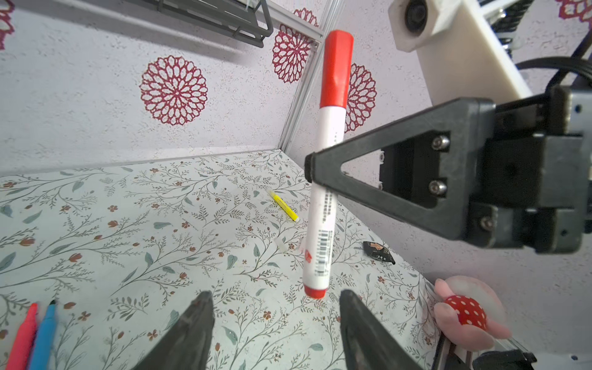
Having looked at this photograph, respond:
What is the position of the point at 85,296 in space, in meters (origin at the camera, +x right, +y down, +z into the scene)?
(-0.277, 0.153, 0.298)

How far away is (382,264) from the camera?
1.819ft

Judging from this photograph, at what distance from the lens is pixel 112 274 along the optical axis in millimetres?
330

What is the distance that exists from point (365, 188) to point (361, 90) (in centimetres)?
66.5

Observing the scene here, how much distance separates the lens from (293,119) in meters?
0.86

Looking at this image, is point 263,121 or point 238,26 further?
point 263,121

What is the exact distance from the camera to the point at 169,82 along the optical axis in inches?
20.78

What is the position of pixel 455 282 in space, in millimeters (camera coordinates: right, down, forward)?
(427, 225, 499)

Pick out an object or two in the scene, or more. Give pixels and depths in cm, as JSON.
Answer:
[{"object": "black wrapper", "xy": [379, 253], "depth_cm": 55.2}, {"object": "plush toy", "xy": [464, 310], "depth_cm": 43.4}, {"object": "small pale cap", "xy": [281, 245], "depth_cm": 48.3}, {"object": "red pen cap", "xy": [336, 70], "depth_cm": 11.7}]

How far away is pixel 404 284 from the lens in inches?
20.70

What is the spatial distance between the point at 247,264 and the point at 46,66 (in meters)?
0.51

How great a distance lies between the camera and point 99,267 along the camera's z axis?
0.33m

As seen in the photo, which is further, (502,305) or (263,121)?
(263,121)

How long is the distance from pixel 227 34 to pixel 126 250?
449 mm

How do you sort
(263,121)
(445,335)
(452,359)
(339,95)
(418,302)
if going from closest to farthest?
(339,95)
(452,359)
(445,335)
(418,302)
(263,121)

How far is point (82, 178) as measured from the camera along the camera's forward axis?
1.468 ft

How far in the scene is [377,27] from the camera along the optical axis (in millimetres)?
608

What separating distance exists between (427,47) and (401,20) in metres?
0.02
